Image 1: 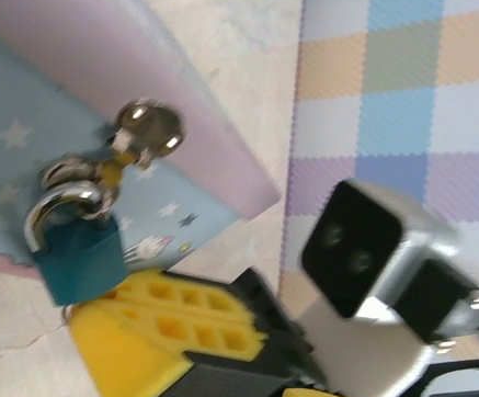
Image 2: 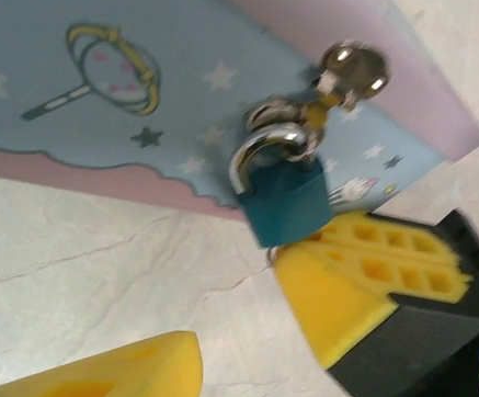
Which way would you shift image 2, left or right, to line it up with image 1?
left

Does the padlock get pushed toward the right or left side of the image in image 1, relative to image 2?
left

